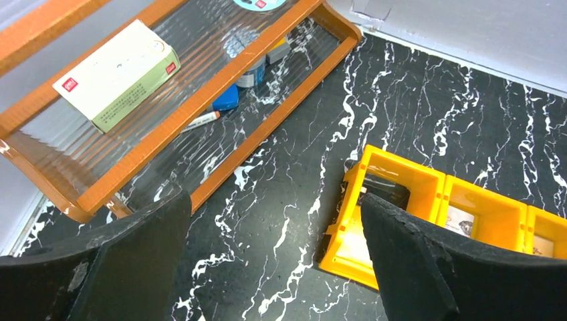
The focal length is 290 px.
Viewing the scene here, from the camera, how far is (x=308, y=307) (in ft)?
1.353

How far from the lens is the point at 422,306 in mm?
86

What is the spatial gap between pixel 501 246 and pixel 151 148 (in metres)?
0.473

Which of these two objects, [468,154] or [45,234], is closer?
[45,234]

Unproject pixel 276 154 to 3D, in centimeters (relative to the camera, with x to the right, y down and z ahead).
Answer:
(-0.3, -1.5, 47.3)

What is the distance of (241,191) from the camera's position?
1.483 ft

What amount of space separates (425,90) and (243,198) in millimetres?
385

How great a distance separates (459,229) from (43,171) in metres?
0.551

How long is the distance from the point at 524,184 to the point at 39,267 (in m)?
0.641

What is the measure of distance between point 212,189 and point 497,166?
48.4cm

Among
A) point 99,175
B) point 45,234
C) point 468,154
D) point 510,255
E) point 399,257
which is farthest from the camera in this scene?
point 468,154

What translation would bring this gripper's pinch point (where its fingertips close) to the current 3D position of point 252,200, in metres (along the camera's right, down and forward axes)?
(-0.038, 0.039, 0.300)

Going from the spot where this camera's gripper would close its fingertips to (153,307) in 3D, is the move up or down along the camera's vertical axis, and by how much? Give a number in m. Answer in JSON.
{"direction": "down", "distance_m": 0.036}

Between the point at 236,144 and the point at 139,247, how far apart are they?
1.241ft

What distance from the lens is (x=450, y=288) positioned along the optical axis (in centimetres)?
7.2

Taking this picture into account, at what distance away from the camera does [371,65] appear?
0.535 metres

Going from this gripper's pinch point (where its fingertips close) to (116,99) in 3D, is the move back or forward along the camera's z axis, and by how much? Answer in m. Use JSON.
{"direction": "forward", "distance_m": 0.132}

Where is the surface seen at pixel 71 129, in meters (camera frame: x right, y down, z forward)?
(-0.223, -0.037, 0.309)

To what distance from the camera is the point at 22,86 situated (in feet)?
1.155

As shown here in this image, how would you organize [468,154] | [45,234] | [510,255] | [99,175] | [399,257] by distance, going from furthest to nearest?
[468,154] → [45,234] → [99,175] → [399,257] → [510,255]

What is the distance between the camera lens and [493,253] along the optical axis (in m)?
0.072

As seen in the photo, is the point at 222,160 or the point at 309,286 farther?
the point at 222,160

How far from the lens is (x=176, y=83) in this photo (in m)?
0.333

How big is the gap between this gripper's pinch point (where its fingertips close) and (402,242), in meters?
0.068

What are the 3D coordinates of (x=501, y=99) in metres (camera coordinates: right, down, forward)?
(0.420, -0.120, 0.536)

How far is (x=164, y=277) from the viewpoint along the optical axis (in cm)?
11.6
